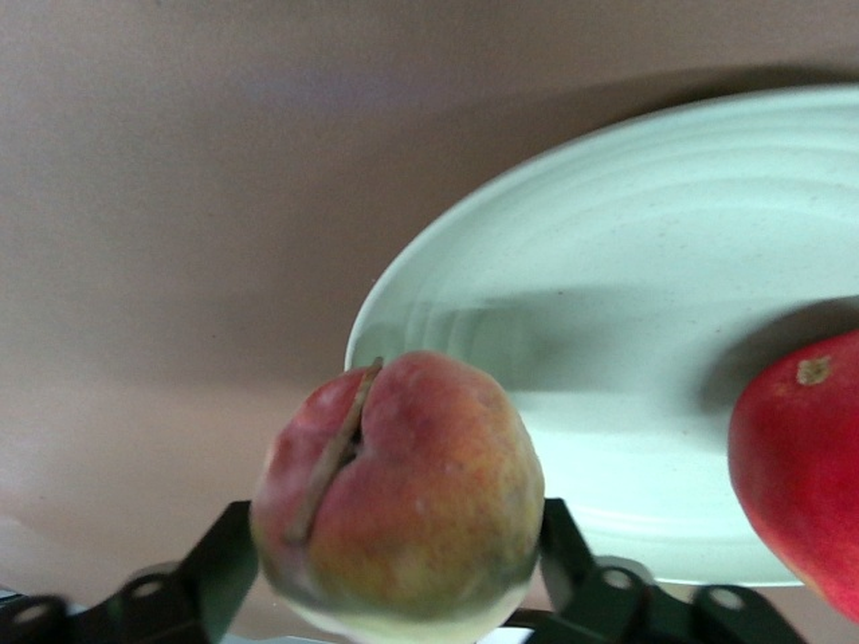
Query: need to line up on the pale green plate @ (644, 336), how much each way
Report lengths in cm.
Result: right 7.7 centimeters / up 5.6 centimeters
Query: In your own frame, how far and which ways do you need to move to touch the red pomegranate, in cm?
Result: right 10.3 centimeters / up 2.9 centimeters / back 3.5 centimeters
Query: Along the viewing direction, how far away is the pale green plate, in cm?
Result: approx. 16.2 centimeters
